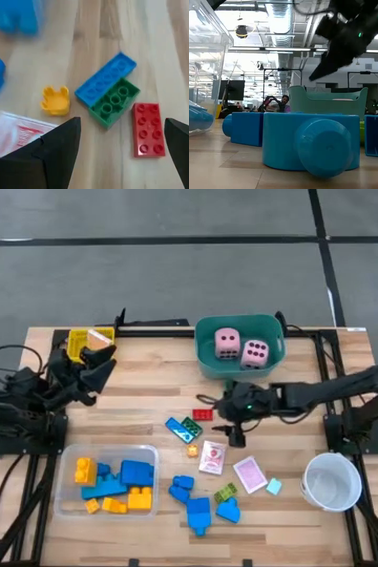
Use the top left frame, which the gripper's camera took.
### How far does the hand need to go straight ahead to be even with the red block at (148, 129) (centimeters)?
7.9 centimeters

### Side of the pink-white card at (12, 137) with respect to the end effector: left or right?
left

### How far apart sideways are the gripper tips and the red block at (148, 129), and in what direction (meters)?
0.038 meters right

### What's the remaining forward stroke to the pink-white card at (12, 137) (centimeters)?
6.0 centimeters

